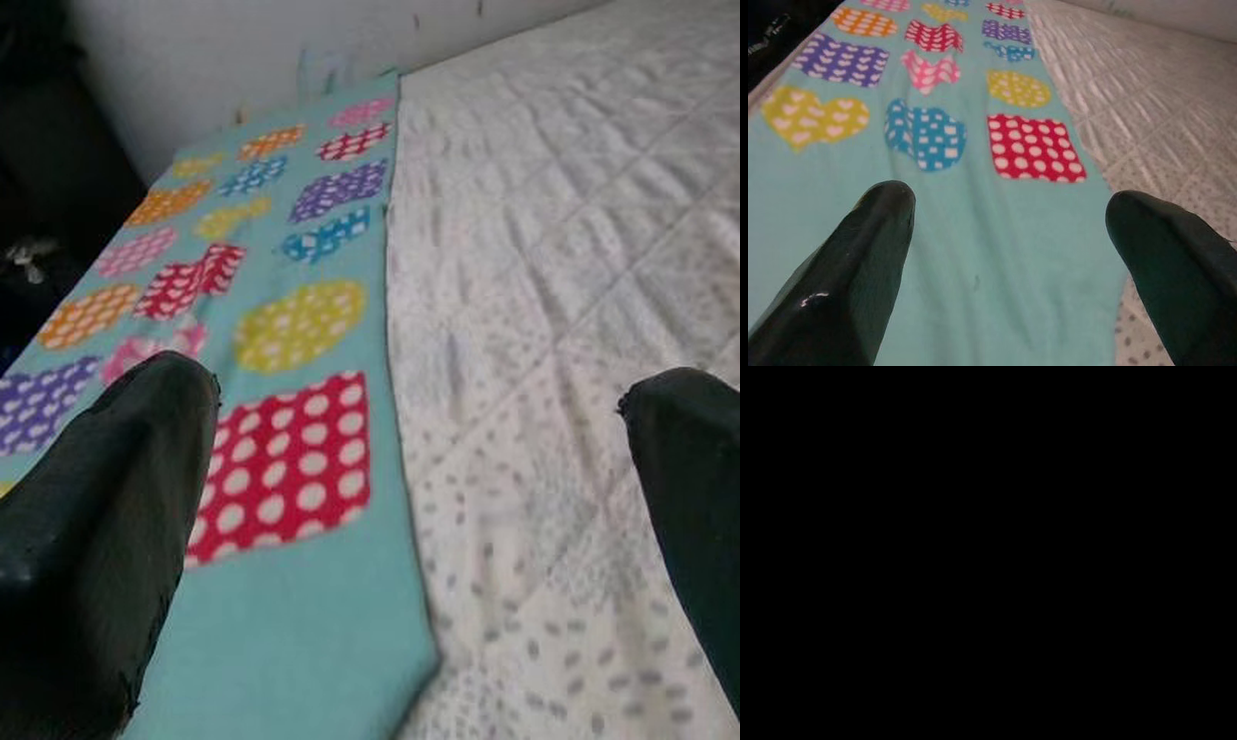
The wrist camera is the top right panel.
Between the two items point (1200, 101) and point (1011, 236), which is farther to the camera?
point (1200, 101)

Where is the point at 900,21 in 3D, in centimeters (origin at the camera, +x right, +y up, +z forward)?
(-21.0, 36.0, 67.9)

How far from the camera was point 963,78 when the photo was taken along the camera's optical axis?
0.554 m

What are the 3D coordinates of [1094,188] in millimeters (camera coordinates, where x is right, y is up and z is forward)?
(136, -7, 420)

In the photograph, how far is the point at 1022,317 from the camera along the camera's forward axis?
0.857ft

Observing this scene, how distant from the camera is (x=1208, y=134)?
641mm

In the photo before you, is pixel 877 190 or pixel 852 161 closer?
pixel 877 190

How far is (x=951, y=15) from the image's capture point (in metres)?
0.791

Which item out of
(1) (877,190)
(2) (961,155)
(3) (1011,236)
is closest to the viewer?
(1) (877,190)

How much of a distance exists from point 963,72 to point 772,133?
33.5cm

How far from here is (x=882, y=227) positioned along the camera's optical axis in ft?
0.238

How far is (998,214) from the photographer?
33.9 centimetres

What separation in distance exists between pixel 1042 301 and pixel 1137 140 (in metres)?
0.401

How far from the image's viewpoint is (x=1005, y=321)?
0.839 feet

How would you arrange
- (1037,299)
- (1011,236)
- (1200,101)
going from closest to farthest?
(1037,299)
(1011,236)
(1200,101)

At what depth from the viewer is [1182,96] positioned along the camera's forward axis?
77.3 cm

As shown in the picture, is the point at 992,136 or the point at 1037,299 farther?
the point at 992,136

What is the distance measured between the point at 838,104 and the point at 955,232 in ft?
0.851

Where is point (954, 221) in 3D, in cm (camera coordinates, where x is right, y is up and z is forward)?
(-4.2, -4.0, 31.9)

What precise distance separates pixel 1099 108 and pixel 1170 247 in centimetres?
59.2

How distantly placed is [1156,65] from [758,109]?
974mm

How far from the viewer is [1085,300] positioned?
0.939 feet

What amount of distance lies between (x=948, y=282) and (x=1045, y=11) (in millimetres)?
1075
